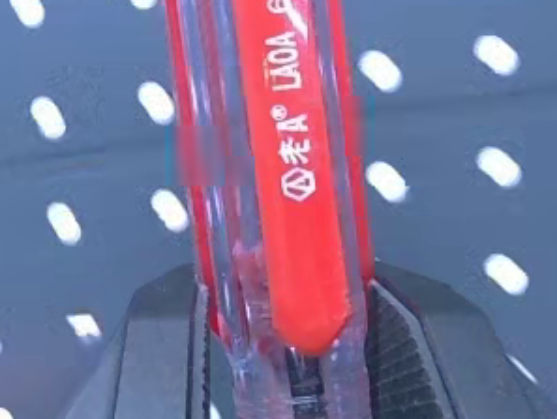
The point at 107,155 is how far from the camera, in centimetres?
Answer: 16.8
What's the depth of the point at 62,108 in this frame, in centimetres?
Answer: 16.7
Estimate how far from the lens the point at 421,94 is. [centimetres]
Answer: 16.5
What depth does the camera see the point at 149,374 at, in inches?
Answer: 2.7
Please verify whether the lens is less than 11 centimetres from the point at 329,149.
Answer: yes
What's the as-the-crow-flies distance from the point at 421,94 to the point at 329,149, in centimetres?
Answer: 8.0
